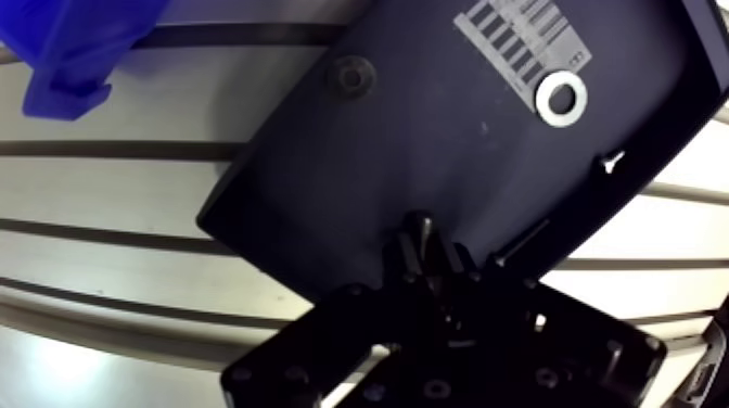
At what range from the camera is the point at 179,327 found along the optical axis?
8.93 inches

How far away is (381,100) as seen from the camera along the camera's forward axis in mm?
153

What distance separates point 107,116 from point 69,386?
229mm

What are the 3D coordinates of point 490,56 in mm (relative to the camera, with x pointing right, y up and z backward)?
(53, 57, -143)

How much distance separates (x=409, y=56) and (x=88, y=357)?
263 mm

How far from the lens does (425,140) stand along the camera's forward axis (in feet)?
0.528

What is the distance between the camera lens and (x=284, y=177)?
169 millimetres

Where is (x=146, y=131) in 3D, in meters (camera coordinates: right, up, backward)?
(-0.088, 0.033, -0.164)

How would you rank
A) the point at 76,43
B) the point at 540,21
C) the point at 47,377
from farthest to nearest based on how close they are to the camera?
1. the point at 47,377
2. the point at 540,21
3. the point at 76,43

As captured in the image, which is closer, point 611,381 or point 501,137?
point 611,381

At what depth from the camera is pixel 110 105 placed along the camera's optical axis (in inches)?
6.20

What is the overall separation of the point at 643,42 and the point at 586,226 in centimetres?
8.5

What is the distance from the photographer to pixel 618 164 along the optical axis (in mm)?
156

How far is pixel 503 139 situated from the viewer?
160 mm

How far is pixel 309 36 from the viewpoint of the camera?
14.9 cm

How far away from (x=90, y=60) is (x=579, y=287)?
0.834ft

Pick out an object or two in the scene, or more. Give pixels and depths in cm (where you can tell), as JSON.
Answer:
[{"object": "small pale screw", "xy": [611, 163], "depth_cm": 15.8}, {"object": "bright silver washer", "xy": [562, 97], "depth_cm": 14.9}, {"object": "dark flat tray", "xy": [434, 141], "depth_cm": 16.1}, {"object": "white barcode label", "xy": [522, 29], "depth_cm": 13.6}, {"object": "dark ring", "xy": [350, 79]}]

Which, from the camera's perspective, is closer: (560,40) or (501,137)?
(560,40)
